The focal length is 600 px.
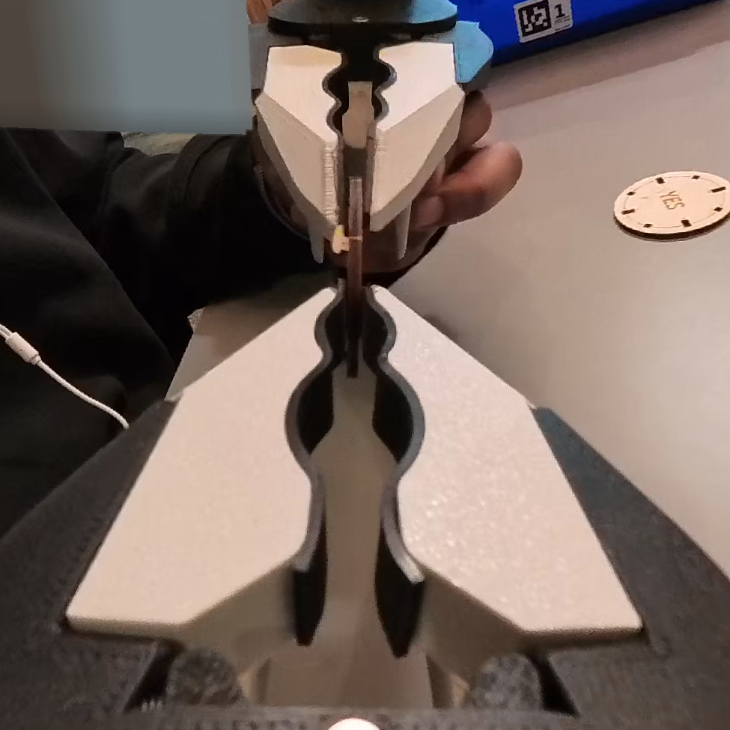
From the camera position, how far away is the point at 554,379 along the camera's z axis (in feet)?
0.809

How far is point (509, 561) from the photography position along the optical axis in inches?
2.82

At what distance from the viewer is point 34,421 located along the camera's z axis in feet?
0.872

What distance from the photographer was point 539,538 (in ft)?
0.246
